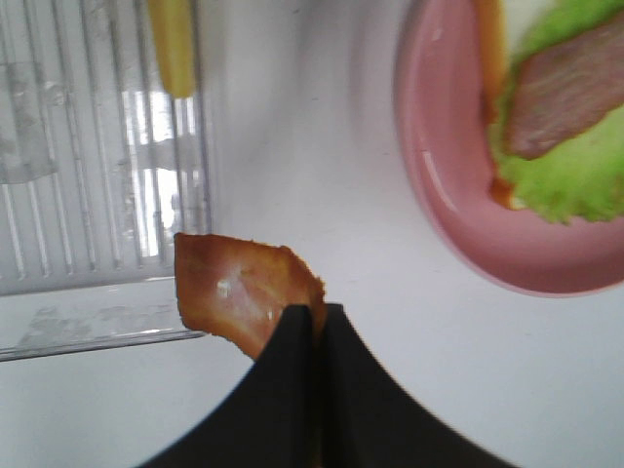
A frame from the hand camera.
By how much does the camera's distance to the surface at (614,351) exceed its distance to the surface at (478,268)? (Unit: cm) 7.6 cm
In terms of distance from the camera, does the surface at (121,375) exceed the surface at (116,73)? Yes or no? yes
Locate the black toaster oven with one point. This image doesn't seem to have a black toaster oven in it.
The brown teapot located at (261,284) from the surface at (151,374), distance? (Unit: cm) I'd need a view that shows the brown teapot, and this one doesn't.
